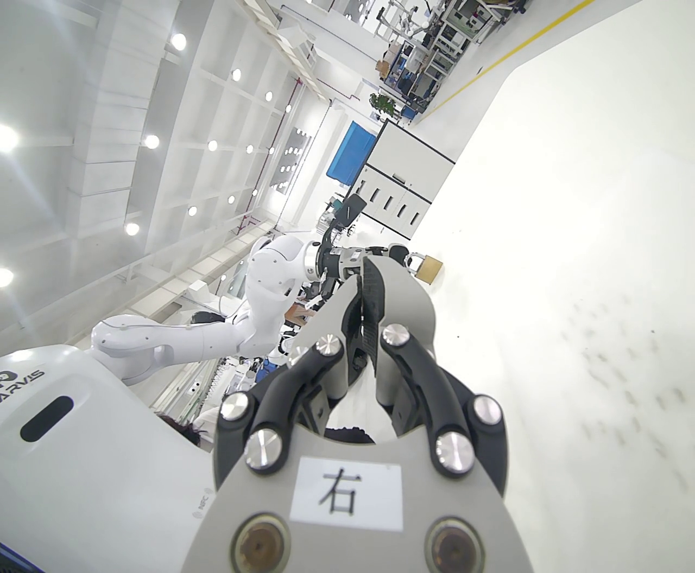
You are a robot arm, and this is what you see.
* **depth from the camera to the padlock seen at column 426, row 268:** 17.8 inches.
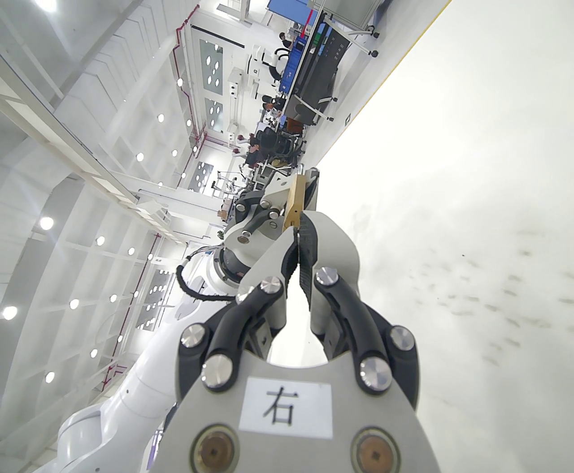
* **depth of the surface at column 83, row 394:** 162.9 inches.
